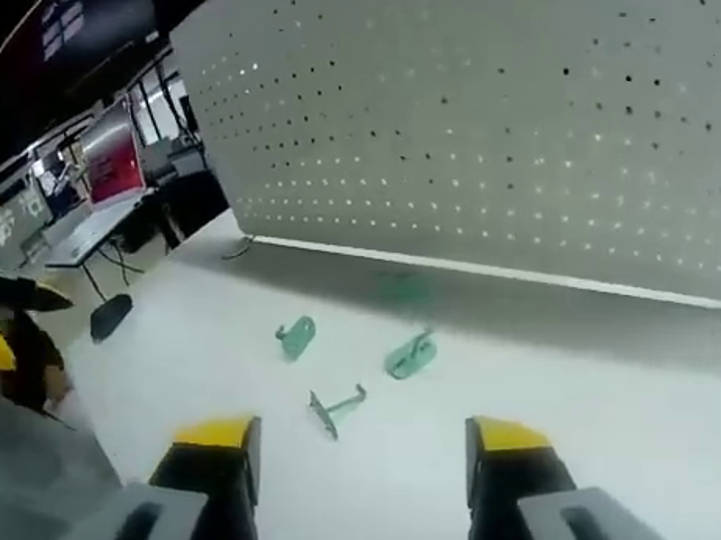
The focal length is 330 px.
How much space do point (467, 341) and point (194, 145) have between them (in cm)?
295.8

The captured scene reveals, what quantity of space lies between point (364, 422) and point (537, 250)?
219 mm

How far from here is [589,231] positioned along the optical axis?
0.24 meters

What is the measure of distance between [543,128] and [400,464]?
27.2cm

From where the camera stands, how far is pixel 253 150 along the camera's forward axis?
0.40 m

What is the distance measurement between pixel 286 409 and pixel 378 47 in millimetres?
320

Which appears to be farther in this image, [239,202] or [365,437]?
[239,202]

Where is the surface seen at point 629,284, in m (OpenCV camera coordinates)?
(0.262, 0.016, 0.243)

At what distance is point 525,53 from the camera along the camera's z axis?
18.5cm

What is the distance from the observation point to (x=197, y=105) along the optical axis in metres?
0.40

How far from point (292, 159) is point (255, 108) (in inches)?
3.22

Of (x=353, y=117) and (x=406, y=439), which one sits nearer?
(x=406, y=439)

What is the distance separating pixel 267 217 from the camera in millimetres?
471

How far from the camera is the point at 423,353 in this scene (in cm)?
26.6

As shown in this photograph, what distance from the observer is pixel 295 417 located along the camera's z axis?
0.25 meters

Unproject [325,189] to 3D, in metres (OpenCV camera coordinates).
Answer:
(-0.041, -0.094, 0.378)

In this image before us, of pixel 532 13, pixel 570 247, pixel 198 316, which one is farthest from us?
pixel 198 316

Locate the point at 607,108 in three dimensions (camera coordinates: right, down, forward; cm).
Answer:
(18.6, -12.0, 17.4)

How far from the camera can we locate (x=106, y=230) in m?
0.54

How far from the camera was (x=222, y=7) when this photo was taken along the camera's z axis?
27.0cm

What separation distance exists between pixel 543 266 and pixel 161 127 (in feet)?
19.45

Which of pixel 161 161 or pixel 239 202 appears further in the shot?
pixel 161 161

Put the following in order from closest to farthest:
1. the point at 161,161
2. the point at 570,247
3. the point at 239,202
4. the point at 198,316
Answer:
1. the point at 570,247
2. the point at 198,316
3. the point at 239,202
4. the point at 161,161
